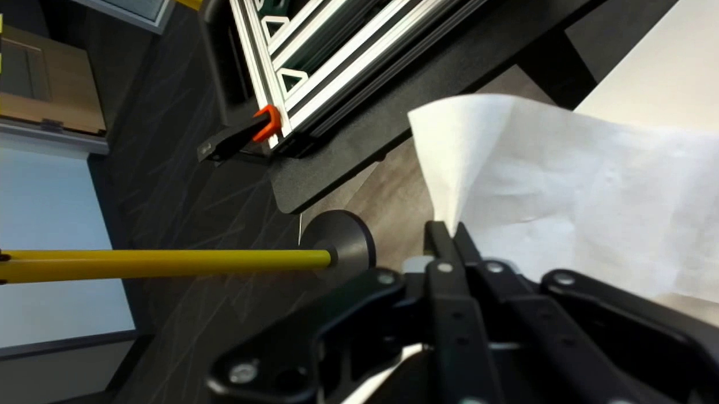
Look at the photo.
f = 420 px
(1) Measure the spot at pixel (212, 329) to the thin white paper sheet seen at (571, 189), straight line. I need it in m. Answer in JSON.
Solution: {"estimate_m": 2.11}
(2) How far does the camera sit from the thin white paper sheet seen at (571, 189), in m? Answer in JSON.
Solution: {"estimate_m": 0.18}
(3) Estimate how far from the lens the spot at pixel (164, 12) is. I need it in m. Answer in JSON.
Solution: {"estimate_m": 2.64}
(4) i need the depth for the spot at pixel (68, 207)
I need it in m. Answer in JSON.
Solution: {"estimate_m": 2.69}
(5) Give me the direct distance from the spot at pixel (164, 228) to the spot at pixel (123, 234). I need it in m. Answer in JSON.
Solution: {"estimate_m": 0.55}
